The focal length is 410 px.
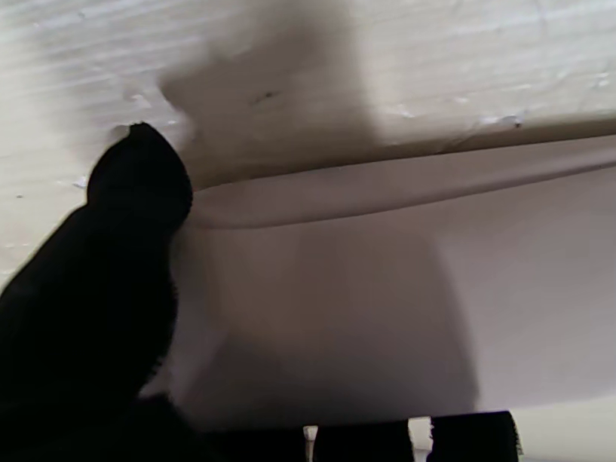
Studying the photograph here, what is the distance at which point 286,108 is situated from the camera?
0.338 ft

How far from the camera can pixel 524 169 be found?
0.339 ft

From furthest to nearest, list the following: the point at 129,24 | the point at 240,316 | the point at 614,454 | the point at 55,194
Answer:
the point at 614,454 → the point at 55,194 → the point at 240,316 → the point at 129,24

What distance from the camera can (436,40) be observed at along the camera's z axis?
0.279 feet

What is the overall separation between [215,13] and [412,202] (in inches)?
2.52

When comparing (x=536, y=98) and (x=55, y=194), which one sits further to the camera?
(x=55, y=194)

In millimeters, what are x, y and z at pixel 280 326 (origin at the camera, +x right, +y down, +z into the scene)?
(-8, 25, 110)

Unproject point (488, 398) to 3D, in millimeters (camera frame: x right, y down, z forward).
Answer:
(49, 46, 118)

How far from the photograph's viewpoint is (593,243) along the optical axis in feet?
0.352

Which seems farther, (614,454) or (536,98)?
(614,454)

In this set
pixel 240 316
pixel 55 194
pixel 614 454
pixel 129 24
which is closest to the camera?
pixel 129 24

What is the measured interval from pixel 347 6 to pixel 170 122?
5.6 cm

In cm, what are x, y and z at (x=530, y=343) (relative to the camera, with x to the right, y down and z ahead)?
(6.0, 3.0, 11.6)

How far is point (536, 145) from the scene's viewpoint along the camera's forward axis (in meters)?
0.103

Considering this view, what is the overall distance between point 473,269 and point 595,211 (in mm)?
31

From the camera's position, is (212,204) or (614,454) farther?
(614,454)

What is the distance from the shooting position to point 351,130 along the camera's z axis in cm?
10.7

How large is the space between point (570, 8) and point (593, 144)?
1.46 inches

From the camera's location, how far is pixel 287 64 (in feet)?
0.305

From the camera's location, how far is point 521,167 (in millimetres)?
103

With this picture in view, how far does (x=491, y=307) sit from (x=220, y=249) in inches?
2.89

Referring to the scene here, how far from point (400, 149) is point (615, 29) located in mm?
48

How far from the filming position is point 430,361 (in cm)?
11.4
